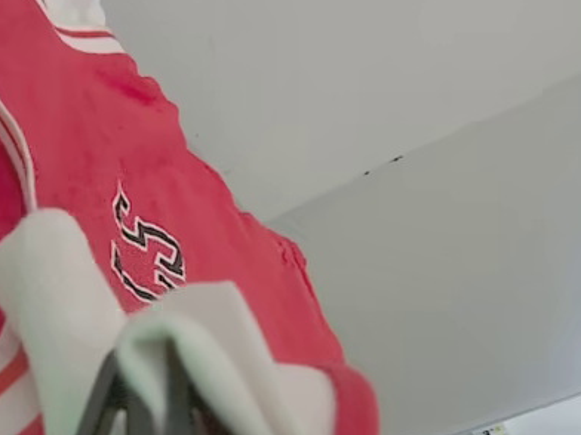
Query: Of the two, pixel (191, 352) and pixel (153, 15), which is closest to the camera? Reply in plain English.
Result: Closer: pixel (191, 352)
Query: What's the spatial distance between pixel (314, 172) and pixel (552, 71)? Reply in plain English.
Result: Somewhere around 25.3 cm.
Query: Quick one: depth of pixel (314, 172)? Reply in plain English.
Result: Roughly 81.9 cm from the viewpoint.
Query: Does pixel (552, 71) sit beyond the 200 cm mark from the camera?
Result: no
